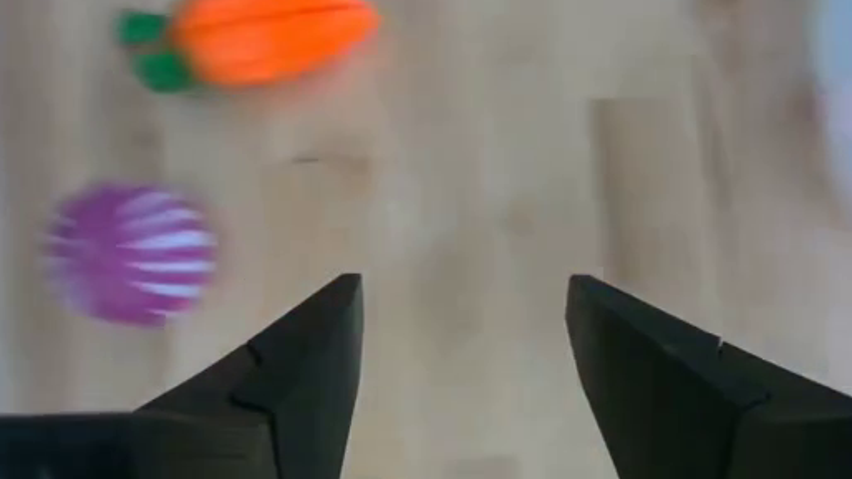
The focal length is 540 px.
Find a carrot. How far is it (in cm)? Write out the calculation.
Location: (267, 30)
Edge pixels: (126, 46), (378, 18)
Span in the image = √((378 − 126)² + (46 − 18)²) = 254 px
Physical span ≈ 9.4 cm
Depth = focal length × physical span / span in the image = 540 × 9.4 / 254 = 20.0 cm
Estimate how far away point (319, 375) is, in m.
0.07
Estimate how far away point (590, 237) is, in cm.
21.4
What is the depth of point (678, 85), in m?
0.22
